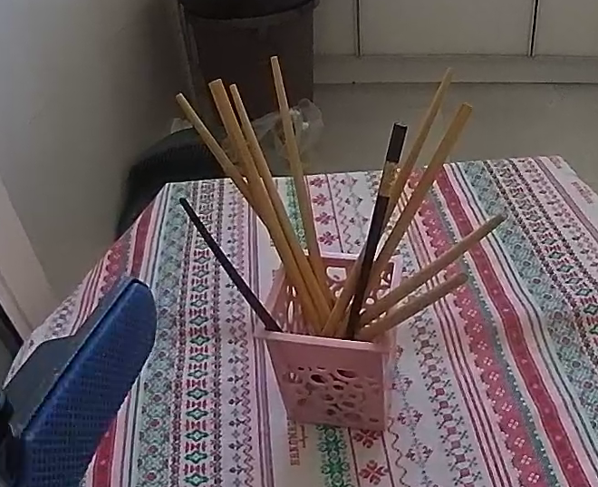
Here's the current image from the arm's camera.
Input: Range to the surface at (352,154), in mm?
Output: Estimated at 1092 mm.
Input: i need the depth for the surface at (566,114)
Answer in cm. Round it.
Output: Close to 113 cm.
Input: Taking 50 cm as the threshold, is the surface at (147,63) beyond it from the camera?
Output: Yes
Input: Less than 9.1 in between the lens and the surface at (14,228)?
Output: No
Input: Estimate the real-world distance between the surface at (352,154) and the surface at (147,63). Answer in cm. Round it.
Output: I get 45 cm.
